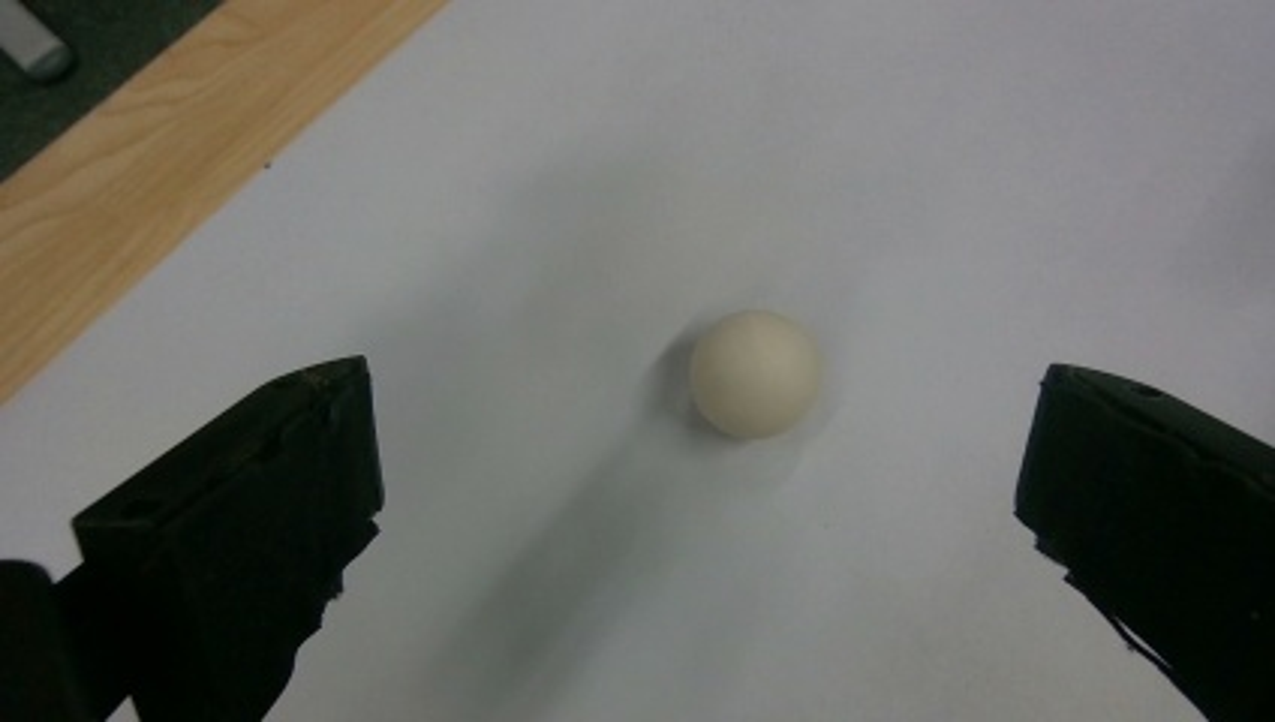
teleop here, will the ball fit between the pads at 2.4 inches open?
Answer: yes
The ball — depth? (in inches) Leave out the unit.
Answer: 7
